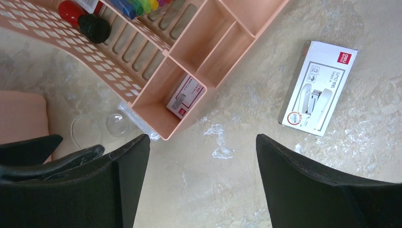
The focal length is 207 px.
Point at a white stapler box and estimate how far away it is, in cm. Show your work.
Pixel: (317, 87)
Edges: (301, 130), (332, 44)
Size in the image = √((332 - 301)² + (130 - 44)²) = 91 px
Physical size ≈ 10.8 cm
Distance = focal length × physical size / size in the image = 207 × 10.8 / 91 = 24.6 cm
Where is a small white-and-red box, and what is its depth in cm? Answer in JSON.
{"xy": [186, 96], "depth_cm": 31.1}
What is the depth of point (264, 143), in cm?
12.8
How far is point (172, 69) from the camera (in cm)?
27.0
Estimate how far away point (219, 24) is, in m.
0.284
